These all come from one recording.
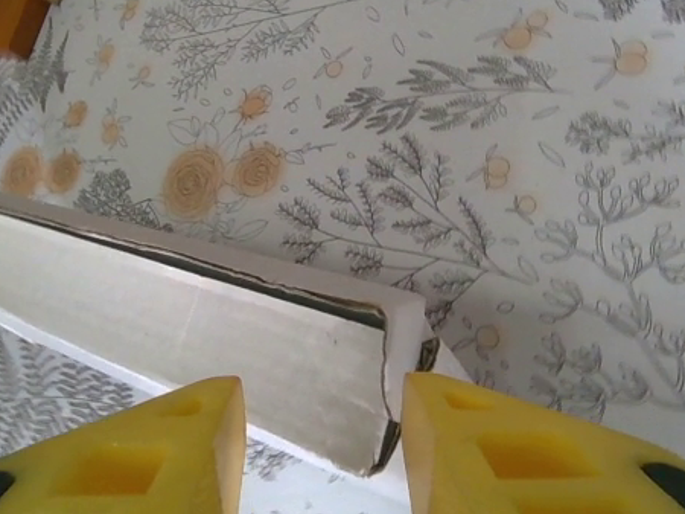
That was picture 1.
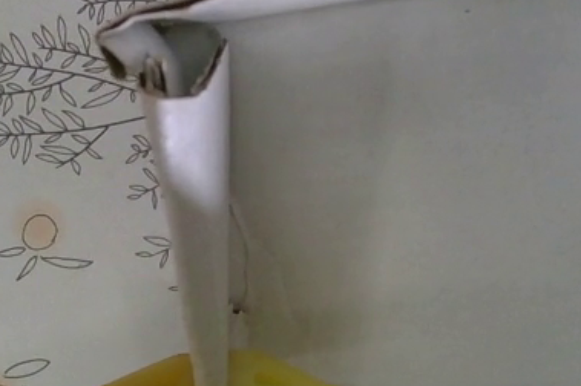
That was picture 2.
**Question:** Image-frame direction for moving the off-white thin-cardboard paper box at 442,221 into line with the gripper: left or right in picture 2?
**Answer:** left

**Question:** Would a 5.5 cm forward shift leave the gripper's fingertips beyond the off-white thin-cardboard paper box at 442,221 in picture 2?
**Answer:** yes

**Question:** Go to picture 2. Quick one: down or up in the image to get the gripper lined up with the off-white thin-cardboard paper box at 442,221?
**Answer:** up

